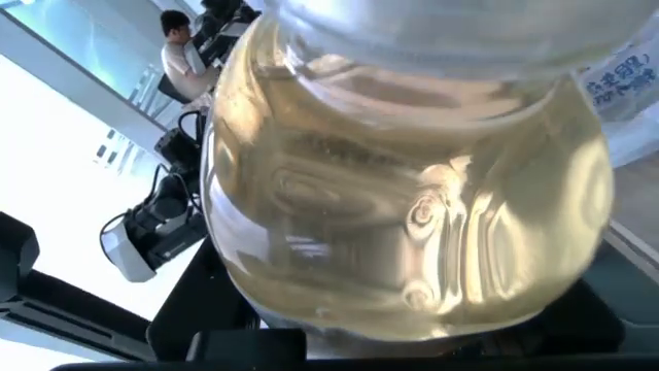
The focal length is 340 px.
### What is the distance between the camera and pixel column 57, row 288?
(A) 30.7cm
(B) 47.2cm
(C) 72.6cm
A

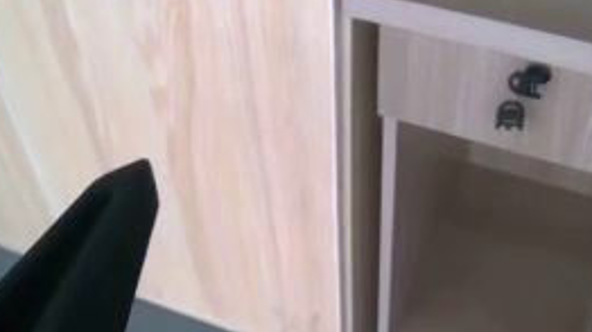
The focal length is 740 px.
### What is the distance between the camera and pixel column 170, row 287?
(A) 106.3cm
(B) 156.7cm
A

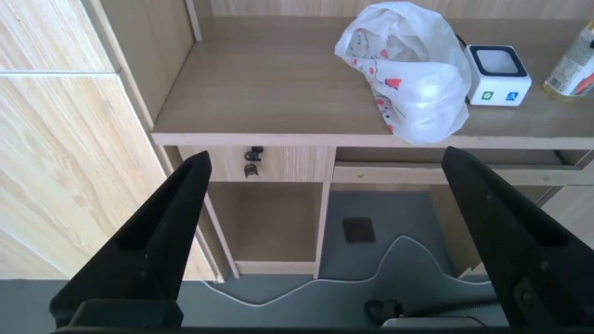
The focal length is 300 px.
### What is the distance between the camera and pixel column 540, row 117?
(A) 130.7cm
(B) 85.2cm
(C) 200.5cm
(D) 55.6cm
D

